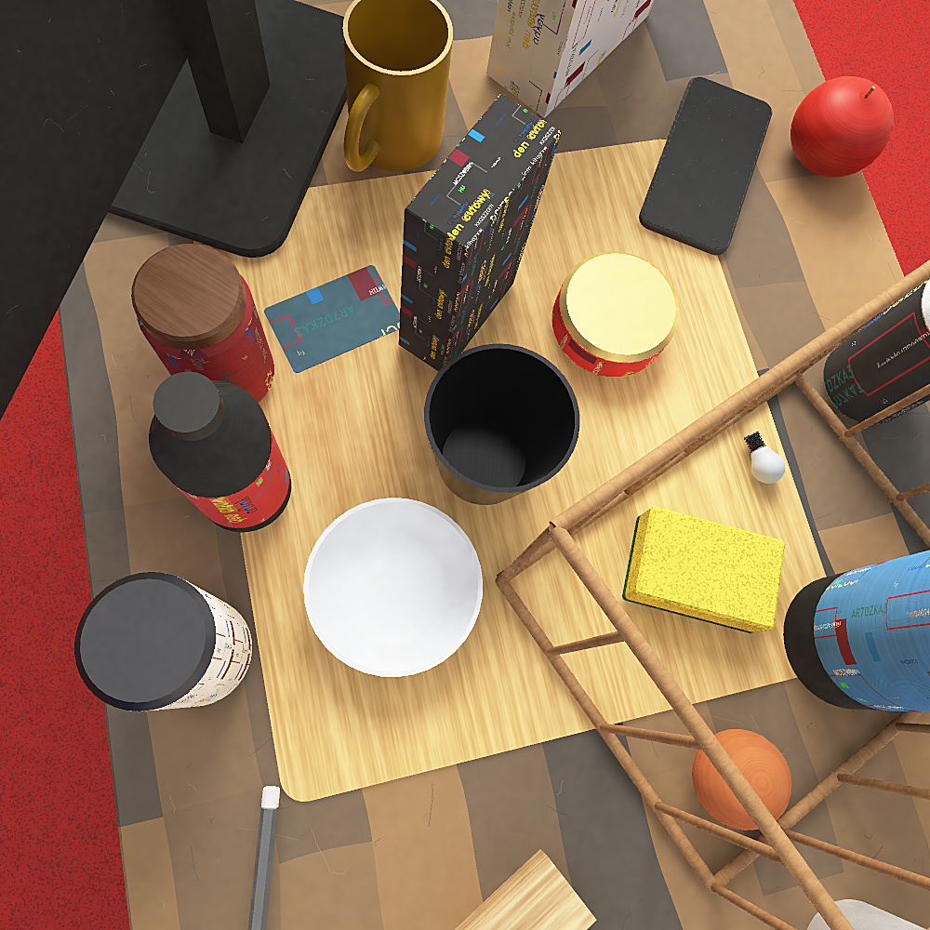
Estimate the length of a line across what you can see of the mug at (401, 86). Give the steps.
Real size ≈ 6.8 cm
Edge pixels: (346, 86), (446, 86)
Apparent size = 446 - 346 = 100 px
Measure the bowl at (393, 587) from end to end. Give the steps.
Real size ≈ 10.9 cm
Edge pixels: (330, 651), (457, 524)
Apparent size = √((457 - 330)² + (651 - 524)²) = 180 px
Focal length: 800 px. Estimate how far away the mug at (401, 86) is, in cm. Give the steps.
Depth = focal length × real size / apparent size = 800 × 6.8 / 100 = 54.4 cm
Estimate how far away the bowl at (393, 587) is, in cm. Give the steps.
Depth = focal length × real size / apparent size = 800 × 10.9 / 180 = 48.4 cm
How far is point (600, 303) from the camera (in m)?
0.554
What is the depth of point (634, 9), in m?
0.632
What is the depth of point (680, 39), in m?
0.669
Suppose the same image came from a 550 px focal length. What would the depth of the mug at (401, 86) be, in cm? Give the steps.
Depth = focal length × real size / apparent size = 550 × 6.8 / 100 = 37.4 cm
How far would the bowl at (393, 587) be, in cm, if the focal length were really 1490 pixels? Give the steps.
Depth = focal length × real size / apparent size = 1490 × 10.9 / 180 = 90.2 cm
